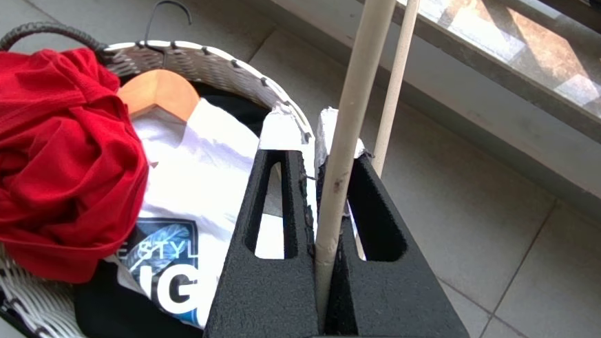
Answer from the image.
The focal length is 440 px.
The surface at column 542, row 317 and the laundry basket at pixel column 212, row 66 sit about 0.67 m from each other.
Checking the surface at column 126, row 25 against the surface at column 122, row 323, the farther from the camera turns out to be the surface at column 126, row 25.
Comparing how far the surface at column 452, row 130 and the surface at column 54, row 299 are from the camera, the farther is the surface at column 452, row 130.
